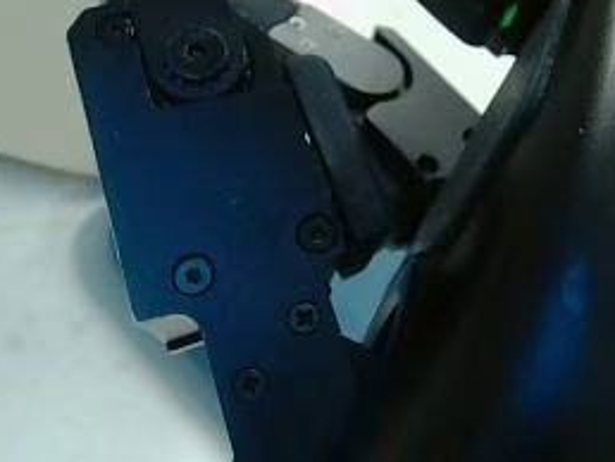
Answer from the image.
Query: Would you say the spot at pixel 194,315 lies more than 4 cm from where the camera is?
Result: Yes.
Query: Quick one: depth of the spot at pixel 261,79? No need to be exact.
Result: 8 cm.
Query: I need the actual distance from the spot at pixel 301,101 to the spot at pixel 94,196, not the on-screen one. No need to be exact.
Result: 24 cm.
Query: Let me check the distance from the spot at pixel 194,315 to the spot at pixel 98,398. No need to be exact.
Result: 18 cm.
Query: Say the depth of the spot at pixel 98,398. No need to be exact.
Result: 25 cm.
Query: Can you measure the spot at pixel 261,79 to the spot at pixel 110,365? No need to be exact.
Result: 20 cm.
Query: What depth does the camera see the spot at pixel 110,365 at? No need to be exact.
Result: 26 cm.
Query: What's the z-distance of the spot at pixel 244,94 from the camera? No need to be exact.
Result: 8 cm.
